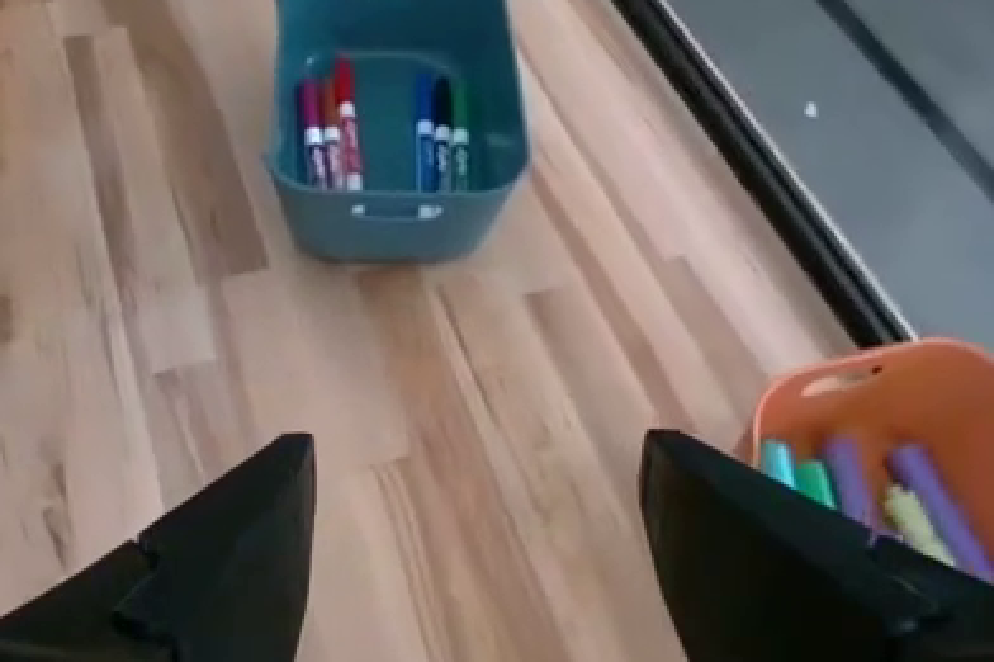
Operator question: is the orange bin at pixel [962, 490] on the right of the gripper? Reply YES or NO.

YES.

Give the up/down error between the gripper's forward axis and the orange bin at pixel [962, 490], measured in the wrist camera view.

Roughly 6.9 inches down.

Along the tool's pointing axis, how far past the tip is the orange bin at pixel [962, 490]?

10.7 inches from the fingertips.

